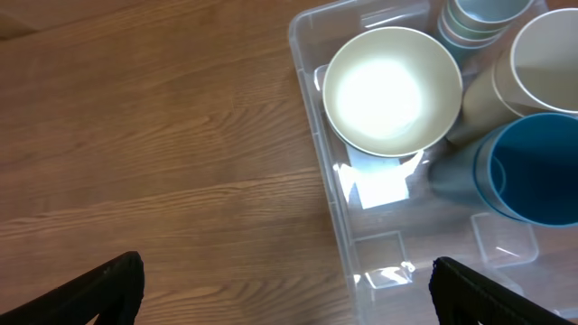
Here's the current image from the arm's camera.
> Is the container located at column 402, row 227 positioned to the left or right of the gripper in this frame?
right
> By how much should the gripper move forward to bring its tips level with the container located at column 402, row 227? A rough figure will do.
roughly 0.28 m
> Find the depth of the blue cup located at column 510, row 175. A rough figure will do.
roughly 0.34 m
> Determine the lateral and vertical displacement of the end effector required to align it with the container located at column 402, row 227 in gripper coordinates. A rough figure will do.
right 0.17 m / down 0.20 m
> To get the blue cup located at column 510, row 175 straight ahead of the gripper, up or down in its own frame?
down
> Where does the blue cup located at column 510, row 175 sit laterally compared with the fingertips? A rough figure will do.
right 0.26 m
